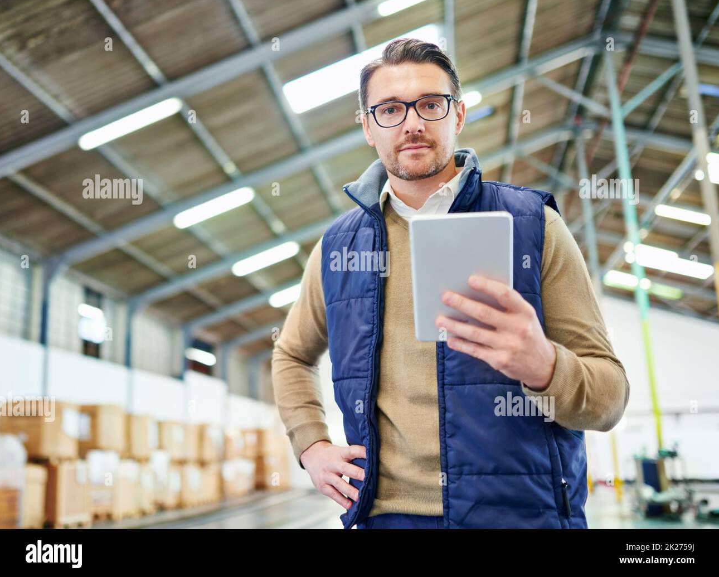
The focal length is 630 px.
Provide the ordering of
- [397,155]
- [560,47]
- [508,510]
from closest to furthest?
[508,510], [397,155], [560,47]

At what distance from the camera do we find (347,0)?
8.80 metres

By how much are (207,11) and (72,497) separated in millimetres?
7411

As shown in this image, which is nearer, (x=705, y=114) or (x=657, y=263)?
(x=705, y=114)

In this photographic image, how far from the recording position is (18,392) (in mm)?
9989

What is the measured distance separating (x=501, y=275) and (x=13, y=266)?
37.4 ft

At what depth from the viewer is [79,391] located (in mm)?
12216

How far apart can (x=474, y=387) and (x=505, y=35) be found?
36.2ft

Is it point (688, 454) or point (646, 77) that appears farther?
point (688, 454)

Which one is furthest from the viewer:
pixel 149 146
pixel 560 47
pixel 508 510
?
pixel 560 47

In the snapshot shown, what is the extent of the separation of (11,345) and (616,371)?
414 inches

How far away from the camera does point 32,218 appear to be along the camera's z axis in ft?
34.3

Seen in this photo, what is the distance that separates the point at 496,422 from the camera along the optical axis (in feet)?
4.58

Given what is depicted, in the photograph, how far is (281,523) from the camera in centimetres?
1174

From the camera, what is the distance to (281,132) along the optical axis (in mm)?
10993

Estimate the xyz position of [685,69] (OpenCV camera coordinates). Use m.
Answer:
(4.19, -2.80, 8.13)

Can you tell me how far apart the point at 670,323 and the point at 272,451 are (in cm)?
1419

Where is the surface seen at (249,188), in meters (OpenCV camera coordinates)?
(-2.02, -1.85, 11.67)

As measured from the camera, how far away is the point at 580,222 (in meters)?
21.5

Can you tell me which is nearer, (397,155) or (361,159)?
(397,155)

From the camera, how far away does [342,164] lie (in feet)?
42.2

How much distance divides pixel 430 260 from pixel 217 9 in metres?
7.91

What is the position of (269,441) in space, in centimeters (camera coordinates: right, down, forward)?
(-269, 458, 1894)
